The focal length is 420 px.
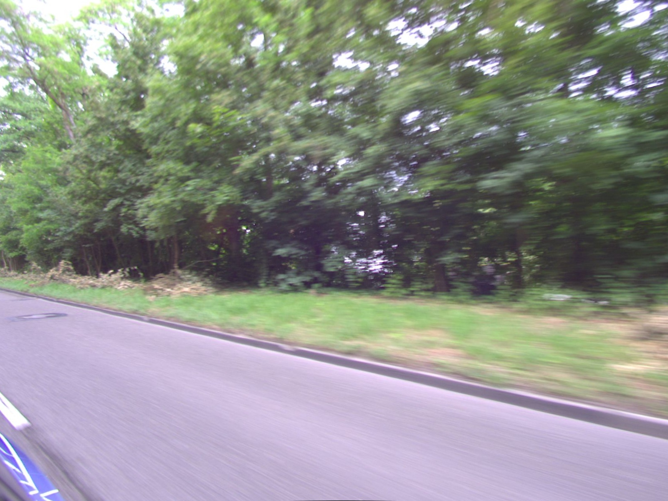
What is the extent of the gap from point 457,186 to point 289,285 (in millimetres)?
6326

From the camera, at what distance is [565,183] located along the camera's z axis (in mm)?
7202

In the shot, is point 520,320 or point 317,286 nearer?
point 520,320

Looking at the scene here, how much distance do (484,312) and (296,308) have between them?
11.2 ft

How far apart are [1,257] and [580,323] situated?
154 ft

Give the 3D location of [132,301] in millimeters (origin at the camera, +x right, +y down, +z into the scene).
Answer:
(-5532, 1372, 11629)

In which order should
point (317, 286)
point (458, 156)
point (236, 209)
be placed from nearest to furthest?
point (458, 156) < point (236, 209) < point (317, 286)

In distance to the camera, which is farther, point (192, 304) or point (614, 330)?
point (192, 304)

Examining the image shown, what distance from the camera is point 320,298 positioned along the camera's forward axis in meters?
9.37

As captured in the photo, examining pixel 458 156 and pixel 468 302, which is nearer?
pixel 458 156

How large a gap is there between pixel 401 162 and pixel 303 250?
447 centimetres

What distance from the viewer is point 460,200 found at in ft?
30.5

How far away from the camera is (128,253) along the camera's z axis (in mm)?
24386

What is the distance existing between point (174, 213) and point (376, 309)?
6999mm

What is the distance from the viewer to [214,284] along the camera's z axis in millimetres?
13113

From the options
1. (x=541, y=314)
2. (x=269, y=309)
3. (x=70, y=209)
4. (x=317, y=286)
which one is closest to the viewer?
(x=541, y=314)

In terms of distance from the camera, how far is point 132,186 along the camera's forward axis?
16395mm

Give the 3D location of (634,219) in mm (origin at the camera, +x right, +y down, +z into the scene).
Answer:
(9200, -910, 12483)

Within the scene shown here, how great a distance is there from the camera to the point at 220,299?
36.2 ft

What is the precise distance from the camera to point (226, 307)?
8.85 meters

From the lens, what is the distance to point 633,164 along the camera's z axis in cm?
583

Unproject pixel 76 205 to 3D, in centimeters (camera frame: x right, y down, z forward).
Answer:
(-1275, -217, 2105)

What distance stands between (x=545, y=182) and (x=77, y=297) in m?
14.5
